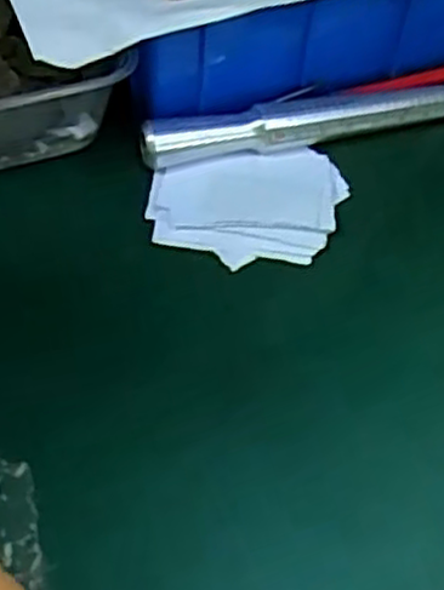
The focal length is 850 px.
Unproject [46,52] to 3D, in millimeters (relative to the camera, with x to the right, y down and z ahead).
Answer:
(-74, -102, 356)

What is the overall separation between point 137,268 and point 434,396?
0.15 m

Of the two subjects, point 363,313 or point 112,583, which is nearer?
point 112,583

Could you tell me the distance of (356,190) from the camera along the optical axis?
1.376 ft

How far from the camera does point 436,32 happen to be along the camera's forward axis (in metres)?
0.43

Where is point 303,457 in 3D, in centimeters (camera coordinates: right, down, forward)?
(3.3, 6.5, 34.6)

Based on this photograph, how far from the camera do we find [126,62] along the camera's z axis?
36.7cm

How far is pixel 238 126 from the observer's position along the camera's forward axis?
1.359ft

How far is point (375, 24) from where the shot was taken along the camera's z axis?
41.0cm

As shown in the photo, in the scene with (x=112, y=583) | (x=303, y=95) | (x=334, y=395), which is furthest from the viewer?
(x=303, y=95)

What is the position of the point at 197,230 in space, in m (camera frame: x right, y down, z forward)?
(-0.011, -0.031, 0.400)

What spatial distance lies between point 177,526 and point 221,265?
12.0cm

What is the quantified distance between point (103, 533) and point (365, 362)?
5.04 inches

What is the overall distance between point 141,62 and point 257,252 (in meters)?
0.10

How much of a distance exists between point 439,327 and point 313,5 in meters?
0.16

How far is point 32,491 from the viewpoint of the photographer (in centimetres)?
33.5

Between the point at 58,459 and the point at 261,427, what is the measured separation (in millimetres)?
83

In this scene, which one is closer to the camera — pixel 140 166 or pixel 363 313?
pixel 363 313

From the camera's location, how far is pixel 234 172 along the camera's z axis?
42.1cm

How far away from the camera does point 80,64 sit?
36.0cm

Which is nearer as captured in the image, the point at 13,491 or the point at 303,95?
the point at 13,491

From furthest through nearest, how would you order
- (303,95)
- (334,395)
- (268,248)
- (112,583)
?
(303,95) > (268,248) > (334,395) > (112,583)

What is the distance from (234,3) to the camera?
1.190 ft
